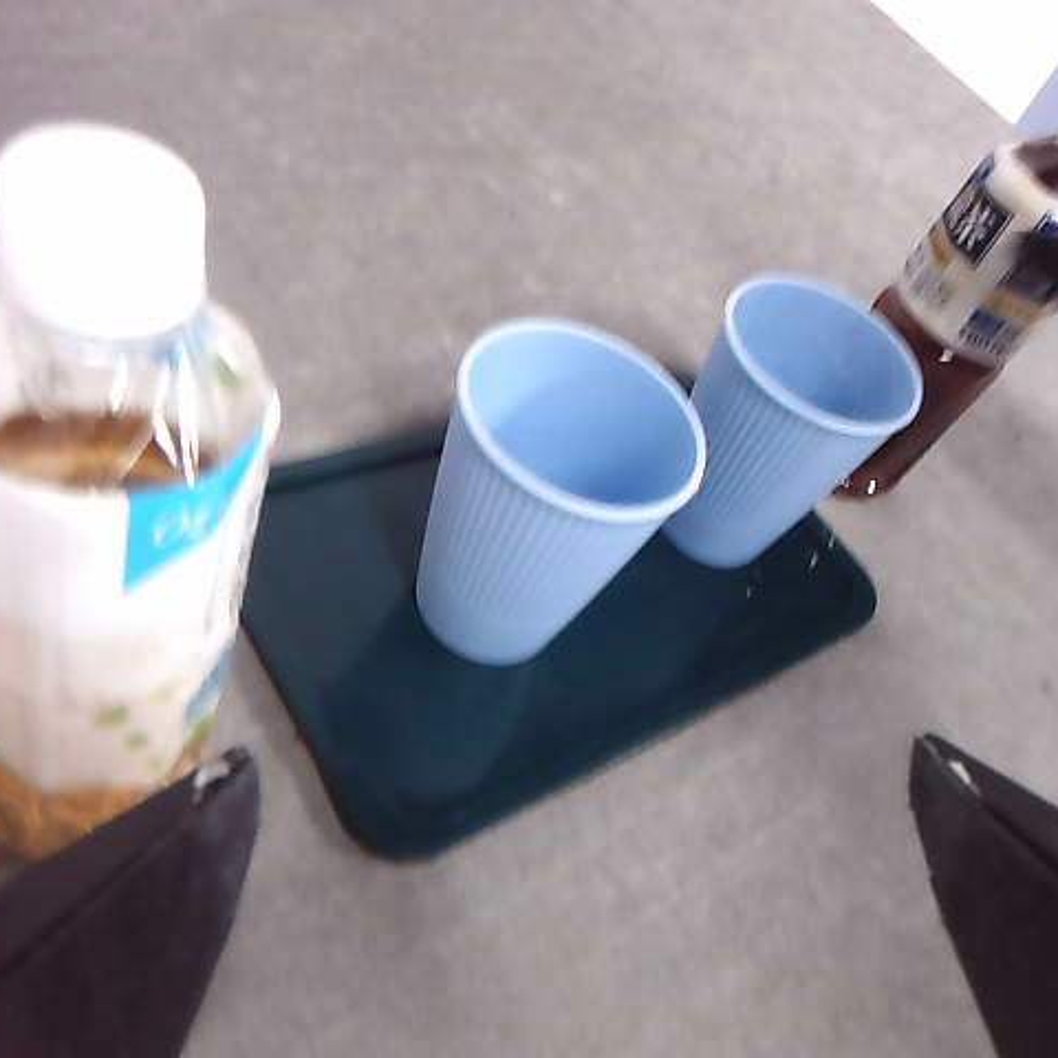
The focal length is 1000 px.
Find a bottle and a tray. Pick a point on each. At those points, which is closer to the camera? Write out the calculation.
Bottle: at (964, 298), depth ≈ 40.6 cm
Tray: at (430, 743), depth ≈ 34.5 cm
Depths: 34.5 < 40.6
Closer to the camera: tray
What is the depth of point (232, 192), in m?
0.486
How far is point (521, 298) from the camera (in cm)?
51.7
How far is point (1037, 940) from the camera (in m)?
0.093
